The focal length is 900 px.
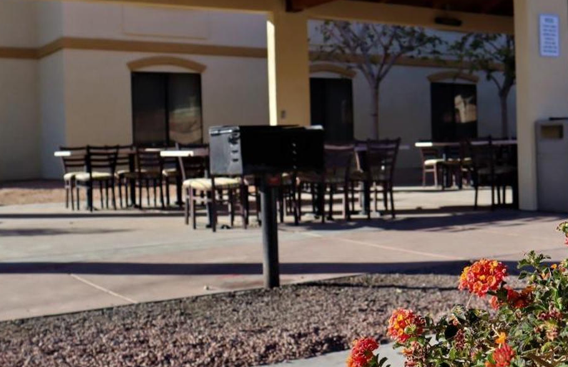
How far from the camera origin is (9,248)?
8792mm

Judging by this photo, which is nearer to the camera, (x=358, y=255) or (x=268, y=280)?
(x=268, y=280)

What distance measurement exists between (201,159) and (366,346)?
418 inches

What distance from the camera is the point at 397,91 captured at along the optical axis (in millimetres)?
23577

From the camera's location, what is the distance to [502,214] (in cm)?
1035

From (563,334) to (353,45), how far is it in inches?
800

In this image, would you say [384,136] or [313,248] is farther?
[384,136]

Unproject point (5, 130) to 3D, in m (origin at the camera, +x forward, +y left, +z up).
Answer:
(21.68, 6.45, 1.23)

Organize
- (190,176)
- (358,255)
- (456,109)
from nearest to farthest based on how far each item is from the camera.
(358,255) < (190,176) < (456,109)

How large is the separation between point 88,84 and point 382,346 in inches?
667

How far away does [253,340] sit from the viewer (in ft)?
15.4

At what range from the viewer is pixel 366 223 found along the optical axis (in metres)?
10.2

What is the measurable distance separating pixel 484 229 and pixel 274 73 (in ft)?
21.3

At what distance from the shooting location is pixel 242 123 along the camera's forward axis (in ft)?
75.3

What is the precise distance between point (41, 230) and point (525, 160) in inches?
223

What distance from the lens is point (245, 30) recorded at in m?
22.3

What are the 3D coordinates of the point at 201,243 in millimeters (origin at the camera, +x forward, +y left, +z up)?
(8618, 774, -575)

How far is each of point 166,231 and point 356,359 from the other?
802cm

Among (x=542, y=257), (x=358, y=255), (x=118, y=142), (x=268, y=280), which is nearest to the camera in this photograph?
(x=542, y=257)

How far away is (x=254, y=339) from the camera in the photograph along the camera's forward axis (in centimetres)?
473

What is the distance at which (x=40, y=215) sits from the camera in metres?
12.6

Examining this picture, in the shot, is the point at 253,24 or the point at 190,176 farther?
the point at 253,24

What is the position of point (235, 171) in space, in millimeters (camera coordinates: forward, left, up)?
(6119, 325, 80)
